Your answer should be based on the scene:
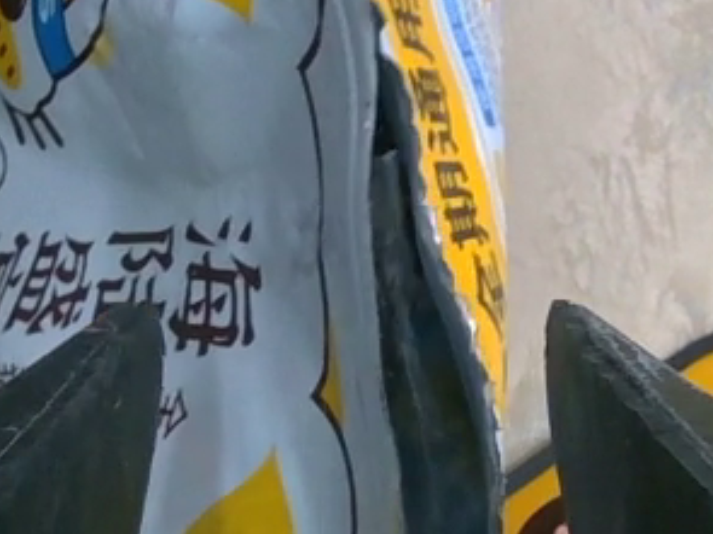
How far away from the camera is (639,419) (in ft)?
0.34

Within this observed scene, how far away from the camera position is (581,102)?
460mm

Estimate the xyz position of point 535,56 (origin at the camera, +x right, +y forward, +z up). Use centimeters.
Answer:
(7.8, 45.5, 9.2)

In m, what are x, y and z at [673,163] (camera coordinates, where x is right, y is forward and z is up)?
(0.143, 0.472, 0.047)

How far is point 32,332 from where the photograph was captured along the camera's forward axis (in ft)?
0.72

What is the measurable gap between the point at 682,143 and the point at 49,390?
0.41 metres

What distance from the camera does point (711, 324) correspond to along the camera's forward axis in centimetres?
47.7

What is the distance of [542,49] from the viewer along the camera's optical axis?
456mm

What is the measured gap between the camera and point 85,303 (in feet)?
0.65

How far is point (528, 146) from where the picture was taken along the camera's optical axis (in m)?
0.45

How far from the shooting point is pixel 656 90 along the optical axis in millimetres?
470

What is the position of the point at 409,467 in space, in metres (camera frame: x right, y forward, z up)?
(0.008, 0.153, -0.029)

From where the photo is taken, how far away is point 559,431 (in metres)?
0.14
